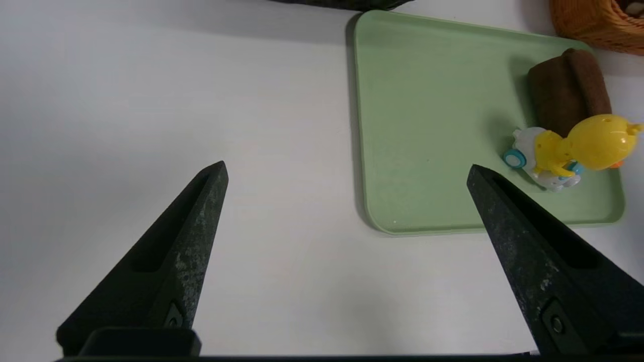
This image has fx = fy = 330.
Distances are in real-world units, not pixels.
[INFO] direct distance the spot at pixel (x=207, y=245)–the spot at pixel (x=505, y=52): 49.1cm
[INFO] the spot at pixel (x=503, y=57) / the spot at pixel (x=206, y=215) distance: 48.1cm
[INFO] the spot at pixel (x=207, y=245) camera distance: 10.0cm
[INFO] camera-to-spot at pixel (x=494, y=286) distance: 37.6cm
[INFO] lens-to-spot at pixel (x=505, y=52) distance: 44.3cm
